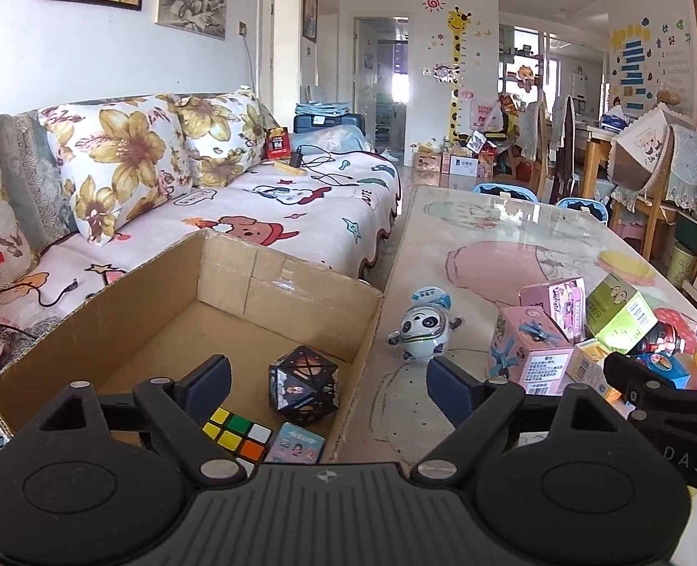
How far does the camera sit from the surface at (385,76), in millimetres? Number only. 4470
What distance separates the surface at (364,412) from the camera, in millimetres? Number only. 268
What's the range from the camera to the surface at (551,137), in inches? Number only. 77.1
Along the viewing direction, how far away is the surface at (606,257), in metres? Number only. 0.584
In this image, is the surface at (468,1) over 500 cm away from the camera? no
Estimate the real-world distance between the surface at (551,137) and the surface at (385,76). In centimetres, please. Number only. 323.4
